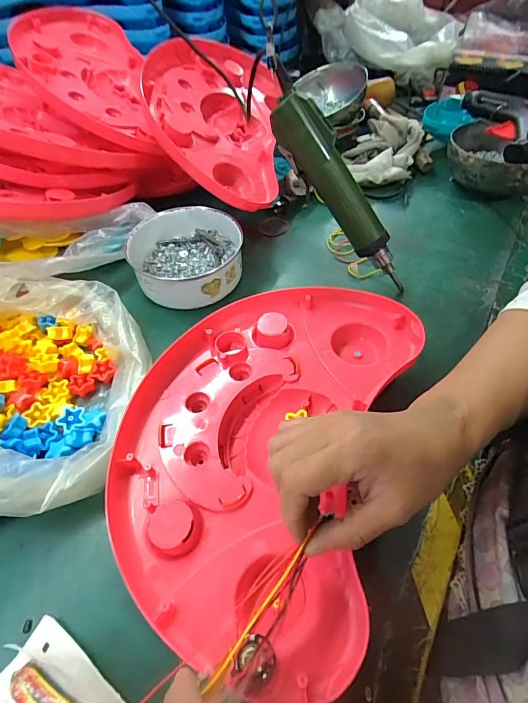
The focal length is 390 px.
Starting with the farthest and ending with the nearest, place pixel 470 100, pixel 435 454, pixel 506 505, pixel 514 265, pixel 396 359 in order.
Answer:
pixel 470 100, pixel 514 265, pixel 396 359, pixel 506 505, pixel 435 454

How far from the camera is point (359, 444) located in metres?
0.227

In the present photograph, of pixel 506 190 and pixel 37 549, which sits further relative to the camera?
pixel 506 190

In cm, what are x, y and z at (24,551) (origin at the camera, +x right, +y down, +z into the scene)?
(-19.5, 16.3, 32.1)

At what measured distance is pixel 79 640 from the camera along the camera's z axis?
279mm

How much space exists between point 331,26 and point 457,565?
915 mm

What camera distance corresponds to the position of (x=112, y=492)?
0.308m

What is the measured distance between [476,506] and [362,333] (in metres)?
0.191

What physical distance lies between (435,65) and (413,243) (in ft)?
1.501

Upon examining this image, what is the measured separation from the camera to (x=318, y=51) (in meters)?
0.833

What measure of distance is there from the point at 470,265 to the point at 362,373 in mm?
265

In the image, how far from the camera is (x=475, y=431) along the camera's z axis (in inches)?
10.26

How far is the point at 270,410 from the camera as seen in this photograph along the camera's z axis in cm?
37.1

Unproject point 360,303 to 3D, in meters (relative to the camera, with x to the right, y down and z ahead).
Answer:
(0.104, -0.051, 0.422)

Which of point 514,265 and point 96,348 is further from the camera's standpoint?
point 514,265

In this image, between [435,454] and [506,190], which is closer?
[435,454]

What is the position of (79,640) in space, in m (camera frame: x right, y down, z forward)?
(-0.131, 0.205, 0.279)

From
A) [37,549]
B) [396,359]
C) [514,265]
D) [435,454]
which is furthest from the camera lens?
[514,265]

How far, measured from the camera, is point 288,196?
1.965ft

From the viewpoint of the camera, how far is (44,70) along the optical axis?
0.471 metres

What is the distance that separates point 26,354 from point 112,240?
171 mm

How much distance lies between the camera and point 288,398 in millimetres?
373

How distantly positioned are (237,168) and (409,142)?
1.014 ft
